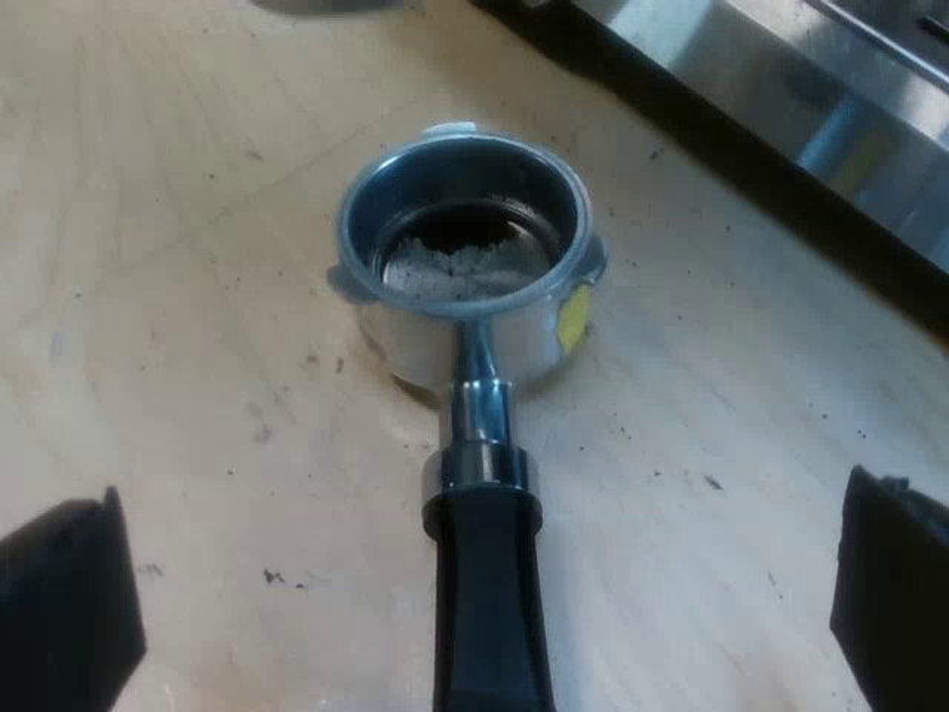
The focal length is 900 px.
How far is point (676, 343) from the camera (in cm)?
24.0
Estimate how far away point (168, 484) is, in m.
0.21
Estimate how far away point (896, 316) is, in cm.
24.9
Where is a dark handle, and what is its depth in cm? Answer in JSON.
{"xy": [493, 668], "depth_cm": 16.7}
